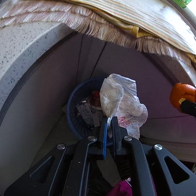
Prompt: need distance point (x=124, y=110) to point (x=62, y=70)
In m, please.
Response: 0.19 m.

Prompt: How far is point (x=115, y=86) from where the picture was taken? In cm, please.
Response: 12 cm.

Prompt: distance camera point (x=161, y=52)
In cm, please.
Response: 13 cm.

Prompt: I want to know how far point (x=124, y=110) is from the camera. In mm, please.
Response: 133 mm.

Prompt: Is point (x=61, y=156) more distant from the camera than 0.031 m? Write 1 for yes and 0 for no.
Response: 1

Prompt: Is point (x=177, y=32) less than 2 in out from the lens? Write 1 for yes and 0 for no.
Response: 0

